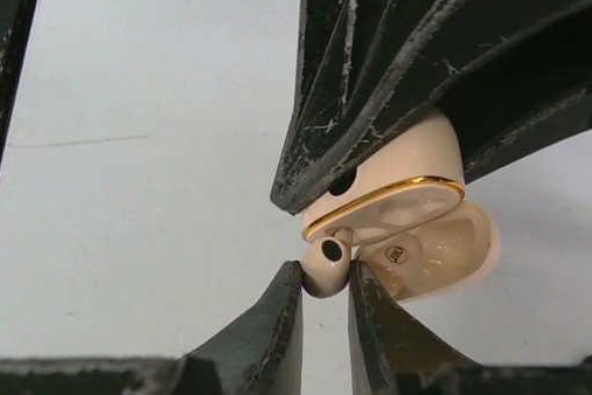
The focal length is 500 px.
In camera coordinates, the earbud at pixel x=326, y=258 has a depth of 13.8 cm.
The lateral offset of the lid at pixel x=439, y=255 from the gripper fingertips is 3.2 cm to the right.
